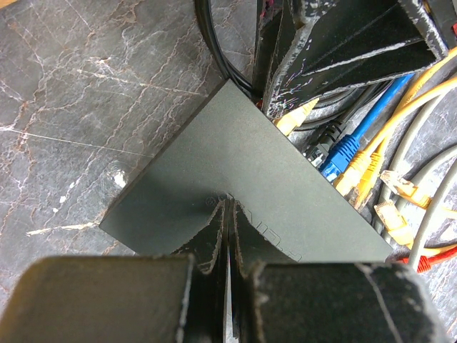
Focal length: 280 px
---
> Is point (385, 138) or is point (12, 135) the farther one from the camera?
Point (385, 138).
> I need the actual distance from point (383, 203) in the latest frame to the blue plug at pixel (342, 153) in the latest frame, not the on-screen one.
0.048 m.
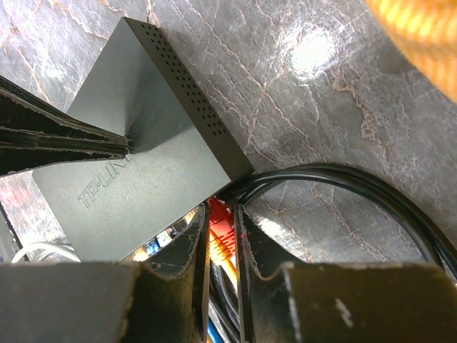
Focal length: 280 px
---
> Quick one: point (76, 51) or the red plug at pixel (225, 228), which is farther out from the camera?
Point (76, 51).
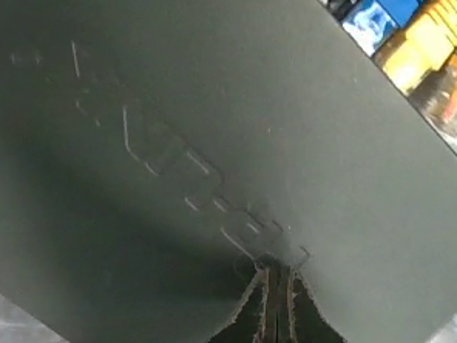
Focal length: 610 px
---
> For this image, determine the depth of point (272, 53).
0.139 m.
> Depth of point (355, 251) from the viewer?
0.152 m.
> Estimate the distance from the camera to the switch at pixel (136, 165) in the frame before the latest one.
0.159 m.
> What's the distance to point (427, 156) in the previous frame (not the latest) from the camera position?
0.110 m.
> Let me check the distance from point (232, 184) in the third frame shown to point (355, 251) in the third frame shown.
0.037 m.
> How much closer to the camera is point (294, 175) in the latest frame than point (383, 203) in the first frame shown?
0.041 m.
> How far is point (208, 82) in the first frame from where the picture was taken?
0.163 m.
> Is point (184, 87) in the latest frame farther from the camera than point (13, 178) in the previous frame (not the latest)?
No.
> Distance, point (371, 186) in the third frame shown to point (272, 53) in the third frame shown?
0.041 m.
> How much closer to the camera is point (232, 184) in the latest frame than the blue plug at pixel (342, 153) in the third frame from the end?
0.031 m.
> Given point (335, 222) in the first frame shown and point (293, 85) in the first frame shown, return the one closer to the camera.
Point (293, 85) in the first frame shown.
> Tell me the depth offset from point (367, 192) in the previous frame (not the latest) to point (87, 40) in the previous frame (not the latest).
0.073 m.
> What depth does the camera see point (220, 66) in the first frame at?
0.155 m.
